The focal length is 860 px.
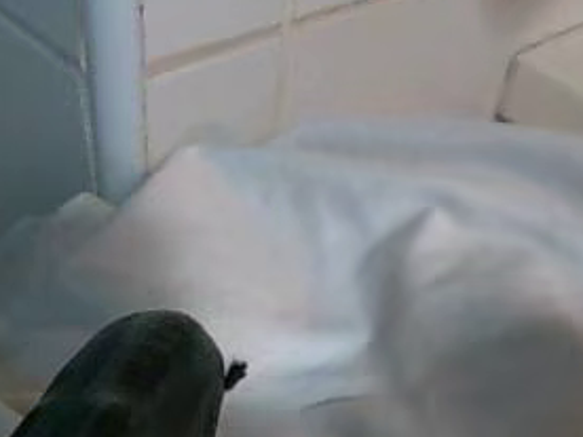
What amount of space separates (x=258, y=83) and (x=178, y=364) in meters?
0.221

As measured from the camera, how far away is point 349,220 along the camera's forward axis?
0.220 meters

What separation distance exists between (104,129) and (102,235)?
0.060 meters

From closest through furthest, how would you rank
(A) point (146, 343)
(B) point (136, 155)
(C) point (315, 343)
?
1. (A) point (146, 343)
2. (C) point (315, 343)
3. (B) point (136, 155)

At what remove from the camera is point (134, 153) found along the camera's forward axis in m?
0.278

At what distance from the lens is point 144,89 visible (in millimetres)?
267

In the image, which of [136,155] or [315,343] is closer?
[315,343]

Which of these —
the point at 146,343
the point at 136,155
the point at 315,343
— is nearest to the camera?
the point at 146,343

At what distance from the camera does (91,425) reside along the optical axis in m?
0.071

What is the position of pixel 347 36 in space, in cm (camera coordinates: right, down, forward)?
(2.1, -6.4, 31.2)

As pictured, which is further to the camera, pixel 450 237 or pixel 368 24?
pixel 368 24

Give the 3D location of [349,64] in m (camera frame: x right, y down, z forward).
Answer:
(0.022, -0.056, 0.321)

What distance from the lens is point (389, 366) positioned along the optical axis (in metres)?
0.181

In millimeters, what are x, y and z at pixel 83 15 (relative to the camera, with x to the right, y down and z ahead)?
(-54, -53, 245)

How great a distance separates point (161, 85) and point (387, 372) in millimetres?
129

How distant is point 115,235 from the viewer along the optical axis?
0.216 meters

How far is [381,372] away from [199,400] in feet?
0.320

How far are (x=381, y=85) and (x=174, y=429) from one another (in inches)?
10.80

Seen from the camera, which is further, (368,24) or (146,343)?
(368,24)

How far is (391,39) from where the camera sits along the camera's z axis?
0.329 m

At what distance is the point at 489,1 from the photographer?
0.360m

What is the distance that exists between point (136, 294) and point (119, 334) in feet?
0.384

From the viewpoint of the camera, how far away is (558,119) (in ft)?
1.254
